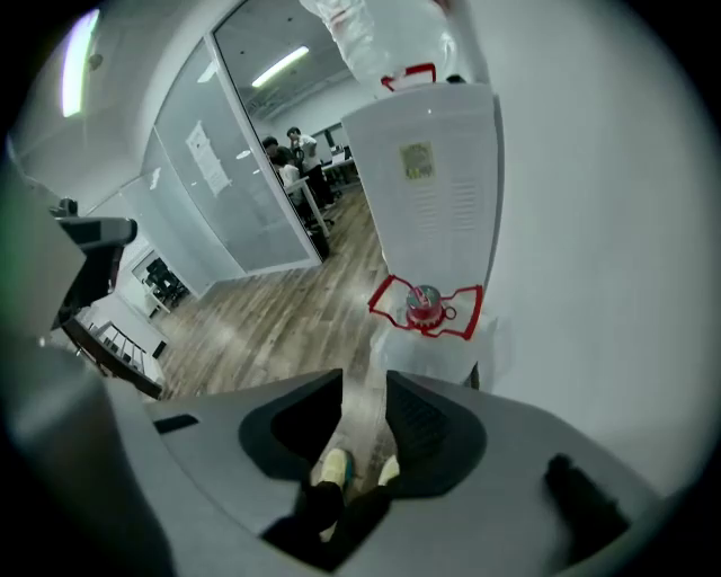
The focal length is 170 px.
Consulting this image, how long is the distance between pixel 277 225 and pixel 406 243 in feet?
4.702

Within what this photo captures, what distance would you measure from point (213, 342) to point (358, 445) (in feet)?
5.546

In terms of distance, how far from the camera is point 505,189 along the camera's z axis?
0.246m

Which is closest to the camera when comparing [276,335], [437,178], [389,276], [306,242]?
[437,178]

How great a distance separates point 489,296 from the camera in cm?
42.0

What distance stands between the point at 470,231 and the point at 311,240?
143.8 cm

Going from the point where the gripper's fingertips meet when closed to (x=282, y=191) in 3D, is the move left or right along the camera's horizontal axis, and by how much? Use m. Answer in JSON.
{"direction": "left", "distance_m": 0.647}

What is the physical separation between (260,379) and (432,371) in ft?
3.420

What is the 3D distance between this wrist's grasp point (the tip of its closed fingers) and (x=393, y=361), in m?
0.268

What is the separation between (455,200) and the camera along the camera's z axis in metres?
0.301

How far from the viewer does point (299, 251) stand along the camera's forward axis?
5.247ft

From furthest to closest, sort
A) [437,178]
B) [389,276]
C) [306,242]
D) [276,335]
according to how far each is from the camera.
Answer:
1. [306,242]
2. [276,335]
3. [389,276]
4. [437,178]

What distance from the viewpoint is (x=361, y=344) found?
34.05 inches

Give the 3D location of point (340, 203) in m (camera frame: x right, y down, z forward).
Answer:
(-0.504, -1.807, 3.394)

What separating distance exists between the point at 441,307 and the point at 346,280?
1062 mm

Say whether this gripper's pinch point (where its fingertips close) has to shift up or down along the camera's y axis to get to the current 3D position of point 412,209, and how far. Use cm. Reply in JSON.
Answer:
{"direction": "up", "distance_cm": 22.4}

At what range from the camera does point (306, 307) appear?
1.236m

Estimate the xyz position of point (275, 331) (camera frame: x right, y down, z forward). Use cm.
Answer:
(-65.6, 32.6, 114.9)

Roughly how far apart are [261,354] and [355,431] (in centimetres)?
82.3

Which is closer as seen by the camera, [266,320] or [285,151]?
[266,320]

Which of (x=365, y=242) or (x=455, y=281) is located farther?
(x=365, y=242)

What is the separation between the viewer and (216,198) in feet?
4.259

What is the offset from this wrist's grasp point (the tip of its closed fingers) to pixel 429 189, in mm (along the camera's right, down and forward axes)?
(139, -250, 195)

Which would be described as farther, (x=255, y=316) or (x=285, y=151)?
(x=285, y=151)

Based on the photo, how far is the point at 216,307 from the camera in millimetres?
1866

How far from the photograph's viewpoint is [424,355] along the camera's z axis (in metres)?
0.311

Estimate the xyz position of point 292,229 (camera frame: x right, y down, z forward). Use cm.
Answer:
(-64.7, -52.6, 141.4)
